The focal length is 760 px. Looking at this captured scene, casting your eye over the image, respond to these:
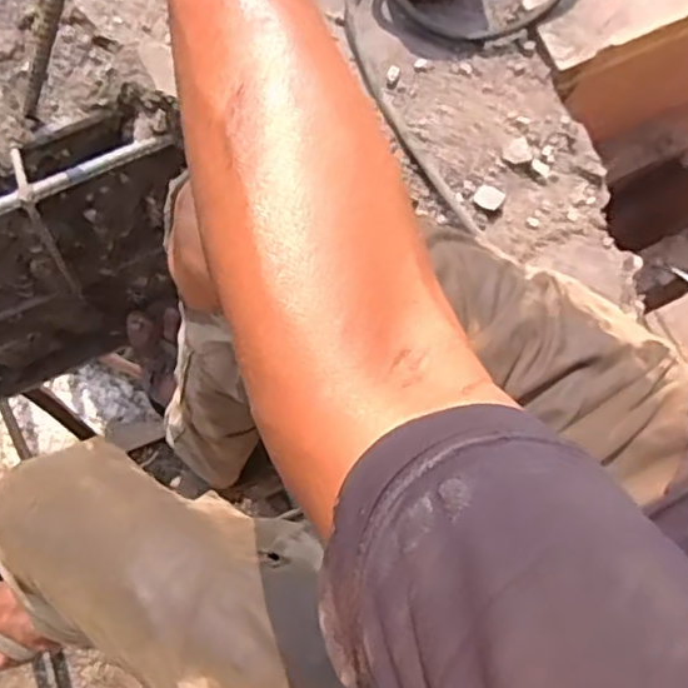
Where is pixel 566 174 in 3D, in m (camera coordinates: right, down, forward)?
(0.174, -0.134, 0.663)

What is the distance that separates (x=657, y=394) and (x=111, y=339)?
25.73 inches

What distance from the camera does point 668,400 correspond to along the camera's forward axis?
1.535 feet

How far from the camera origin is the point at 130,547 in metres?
0.466

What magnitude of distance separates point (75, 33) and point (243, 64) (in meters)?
0.447

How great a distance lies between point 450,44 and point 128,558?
49.2cm

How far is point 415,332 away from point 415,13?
49.8 cm

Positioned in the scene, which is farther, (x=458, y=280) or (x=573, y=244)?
(x=573, y=244)

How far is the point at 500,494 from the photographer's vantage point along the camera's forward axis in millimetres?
187

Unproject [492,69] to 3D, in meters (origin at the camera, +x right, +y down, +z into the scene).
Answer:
(0.117, -0.223, 0.677)

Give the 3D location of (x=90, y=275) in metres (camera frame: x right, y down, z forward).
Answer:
(-0.265, -0.071, 0.770)

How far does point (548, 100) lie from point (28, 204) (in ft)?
1.438

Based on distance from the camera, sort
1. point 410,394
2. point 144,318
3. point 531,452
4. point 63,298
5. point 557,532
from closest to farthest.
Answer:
1. point 557,532
2. point 531,452
3. point 410,394
4. point 63,298
5. point 144,318

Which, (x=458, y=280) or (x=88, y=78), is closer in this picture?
(x=458, y=280)

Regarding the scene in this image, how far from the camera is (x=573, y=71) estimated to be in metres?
0.685

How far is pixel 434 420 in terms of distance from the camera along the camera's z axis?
211 mm

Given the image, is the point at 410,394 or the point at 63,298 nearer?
the point at 410,394

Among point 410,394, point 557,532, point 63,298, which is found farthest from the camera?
point 63,298

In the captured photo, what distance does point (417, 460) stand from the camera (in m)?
0.199

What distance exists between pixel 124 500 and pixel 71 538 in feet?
0.139

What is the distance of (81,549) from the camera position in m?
0.466

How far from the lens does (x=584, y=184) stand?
0.662 m

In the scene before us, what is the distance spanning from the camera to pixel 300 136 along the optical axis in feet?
0.824
